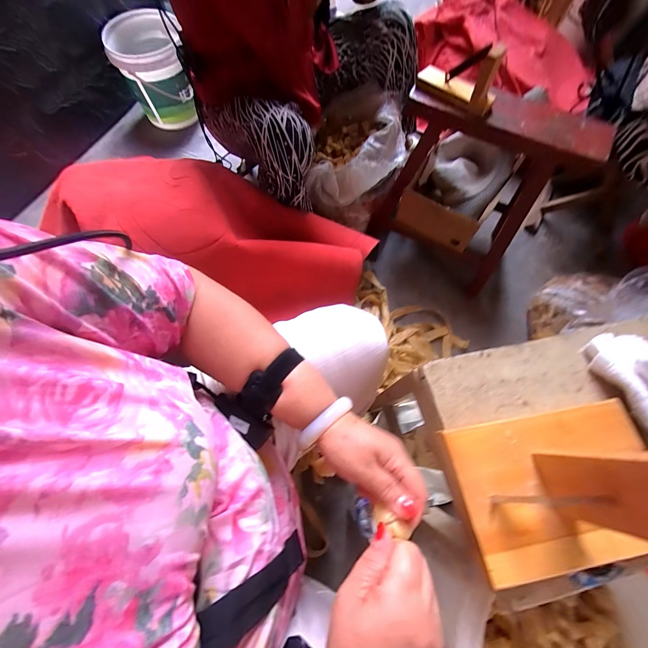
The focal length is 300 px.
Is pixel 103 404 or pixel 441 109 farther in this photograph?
pixel 441 109

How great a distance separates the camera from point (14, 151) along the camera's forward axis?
862mm

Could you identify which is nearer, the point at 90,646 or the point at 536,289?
the point at 90,646

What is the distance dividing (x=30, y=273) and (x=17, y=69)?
1.111 m

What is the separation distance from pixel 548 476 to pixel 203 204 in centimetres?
69.2

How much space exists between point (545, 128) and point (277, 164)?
1.710 ft

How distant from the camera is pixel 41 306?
180 millimetres

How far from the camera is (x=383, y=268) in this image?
3.112 ft

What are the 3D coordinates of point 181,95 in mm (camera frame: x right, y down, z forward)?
(-477, -763, 987)

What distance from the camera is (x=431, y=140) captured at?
704 millimetres

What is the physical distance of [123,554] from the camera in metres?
0.159

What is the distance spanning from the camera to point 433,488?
0.590 meters

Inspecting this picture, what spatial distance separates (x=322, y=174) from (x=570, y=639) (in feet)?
3.235

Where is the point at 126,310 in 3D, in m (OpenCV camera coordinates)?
(-0.153, -0.011, 0.231)

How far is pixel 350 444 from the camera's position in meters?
0.286

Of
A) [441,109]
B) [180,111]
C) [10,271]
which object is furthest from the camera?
[180,111]

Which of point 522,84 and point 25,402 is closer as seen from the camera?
point 25,402

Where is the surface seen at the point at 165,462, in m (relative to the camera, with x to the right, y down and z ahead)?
(-0.099, 0.086, 0.189)

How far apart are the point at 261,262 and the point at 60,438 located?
1.766 feet

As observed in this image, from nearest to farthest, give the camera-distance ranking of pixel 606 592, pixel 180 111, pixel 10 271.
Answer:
pixel 10 271 < pixel 606 592 < pixel 180 111

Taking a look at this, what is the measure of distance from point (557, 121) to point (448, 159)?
0.882 feet

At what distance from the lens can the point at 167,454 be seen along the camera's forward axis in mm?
191

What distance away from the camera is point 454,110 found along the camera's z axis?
64.1cm
